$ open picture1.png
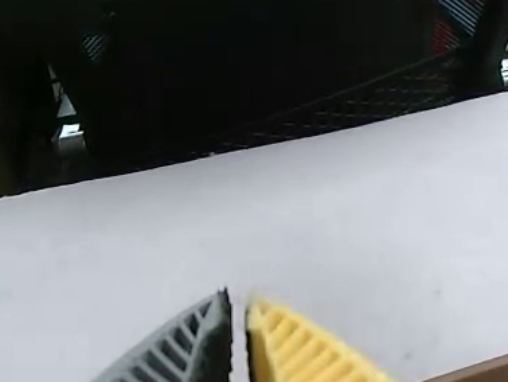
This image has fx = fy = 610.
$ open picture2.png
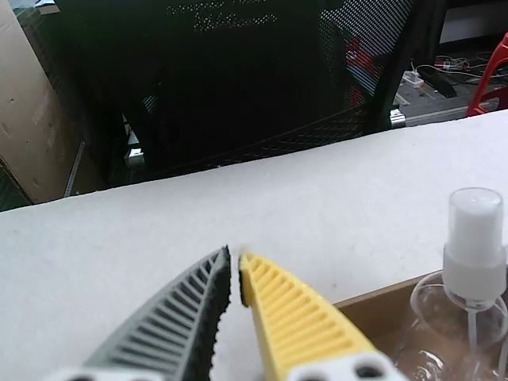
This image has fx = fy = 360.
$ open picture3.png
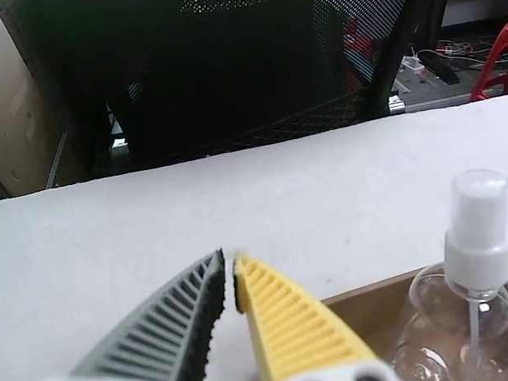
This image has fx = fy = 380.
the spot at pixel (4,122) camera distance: 53.8 inches
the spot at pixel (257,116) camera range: 26.1 inches
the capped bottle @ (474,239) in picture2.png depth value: 5.8 inches
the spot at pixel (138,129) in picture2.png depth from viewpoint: 26.2 inches
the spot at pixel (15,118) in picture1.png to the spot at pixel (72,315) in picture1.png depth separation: 66.0 inches
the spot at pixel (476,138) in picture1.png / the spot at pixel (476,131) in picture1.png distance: 0.3 inches
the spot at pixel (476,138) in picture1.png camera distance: 16.9 inches
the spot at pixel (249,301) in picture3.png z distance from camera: 4.3 inches
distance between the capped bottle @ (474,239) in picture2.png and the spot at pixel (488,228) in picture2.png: 0.3 inches
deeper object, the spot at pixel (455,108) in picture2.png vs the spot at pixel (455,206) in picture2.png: The spot at pixel (455,108) in picture2.png
